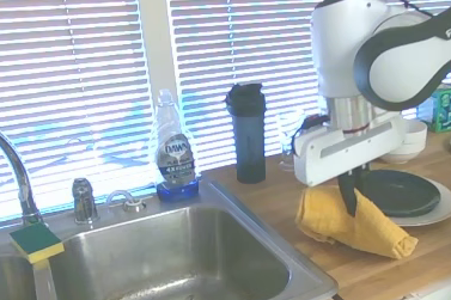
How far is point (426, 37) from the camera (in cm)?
53.0
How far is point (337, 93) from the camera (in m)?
0.672
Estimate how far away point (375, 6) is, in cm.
62.7
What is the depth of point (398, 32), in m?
0.542
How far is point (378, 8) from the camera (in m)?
0.627
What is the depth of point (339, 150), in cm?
72.4
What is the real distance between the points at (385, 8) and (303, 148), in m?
0.219
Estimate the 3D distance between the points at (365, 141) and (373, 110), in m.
0.061
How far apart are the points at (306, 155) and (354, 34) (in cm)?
18.0
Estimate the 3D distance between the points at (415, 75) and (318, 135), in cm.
18.8
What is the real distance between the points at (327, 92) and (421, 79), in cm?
16.5
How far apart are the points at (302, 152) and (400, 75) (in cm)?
20.1
